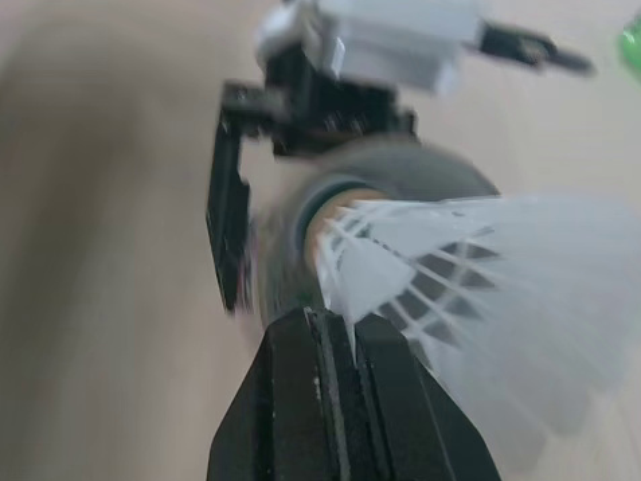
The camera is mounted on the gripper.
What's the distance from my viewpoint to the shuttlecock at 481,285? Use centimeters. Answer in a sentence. The shuttlecock at 481,285 sits 13.3 centimeters from the camera.
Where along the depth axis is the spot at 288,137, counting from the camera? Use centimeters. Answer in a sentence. The distance between the lens and the spot at 288,137 is 20.3 centimeters.
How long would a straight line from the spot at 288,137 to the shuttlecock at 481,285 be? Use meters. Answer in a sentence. The 3D distance between the spot at 288,137 and the shuttlecock at 481,285 comes to 0.101 meters.
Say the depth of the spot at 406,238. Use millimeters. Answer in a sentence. The range from the camera to the spot at 406,238 is 119 millimeters.
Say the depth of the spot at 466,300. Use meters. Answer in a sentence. The spot at 466,300 lies at roughly 0.133 meters from the camera.
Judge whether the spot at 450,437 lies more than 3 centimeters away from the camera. Yep
